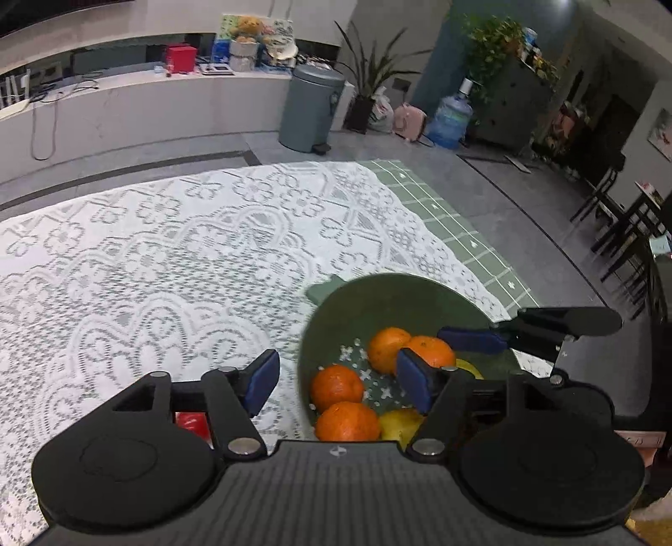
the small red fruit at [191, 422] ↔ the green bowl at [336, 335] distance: 13.7 cm
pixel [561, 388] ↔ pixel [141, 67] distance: 177.2 cm
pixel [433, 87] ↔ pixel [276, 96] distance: 139.0 cm
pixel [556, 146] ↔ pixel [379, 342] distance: 503.4 cm
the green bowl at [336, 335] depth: 26.1 cm
